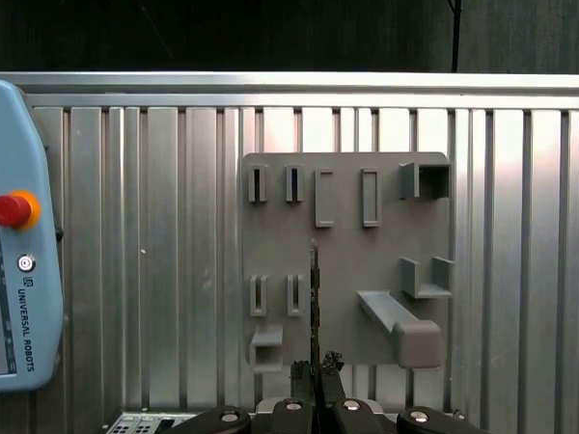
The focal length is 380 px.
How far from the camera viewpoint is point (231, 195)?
0.391m

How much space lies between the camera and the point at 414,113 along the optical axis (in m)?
0.396

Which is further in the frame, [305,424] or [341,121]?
[341,121]

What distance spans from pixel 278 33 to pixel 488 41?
2.178 feet

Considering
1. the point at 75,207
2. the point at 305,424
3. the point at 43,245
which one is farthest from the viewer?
the point at 75,207

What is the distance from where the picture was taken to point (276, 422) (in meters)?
0.099

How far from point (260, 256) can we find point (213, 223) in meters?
0.058

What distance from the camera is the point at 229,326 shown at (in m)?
0.394

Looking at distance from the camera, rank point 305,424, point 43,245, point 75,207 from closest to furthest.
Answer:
point 305,424 → point 43,245 → point 75,207

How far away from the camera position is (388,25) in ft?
3.927

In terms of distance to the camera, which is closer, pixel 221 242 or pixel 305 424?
pixel 305 424

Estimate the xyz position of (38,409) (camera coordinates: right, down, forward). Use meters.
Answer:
(-0.263, 0.202, 0.395)

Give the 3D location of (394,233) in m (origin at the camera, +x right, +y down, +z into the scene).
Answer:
(0.106, 0.017, 0.386)

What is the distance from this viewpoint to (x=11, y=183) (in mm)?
349

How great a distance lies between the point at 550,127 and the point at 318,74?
246 millimetres

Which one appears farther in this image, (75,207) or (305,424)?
(75,207)

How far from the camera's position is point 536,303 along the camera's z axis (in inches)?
15.54

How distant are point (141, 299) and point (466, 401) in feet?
1.166

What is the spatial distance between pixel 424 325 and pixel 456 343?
17.5 cm

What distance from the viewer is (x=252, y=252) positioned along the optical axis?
388mm

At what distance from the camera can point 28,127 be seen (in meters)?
0.349

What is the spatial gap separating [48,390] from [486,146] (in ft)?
1.716

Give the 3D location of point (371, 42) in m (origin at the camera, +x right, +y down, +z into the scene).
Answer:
(0.256, -0.547, 1.197)
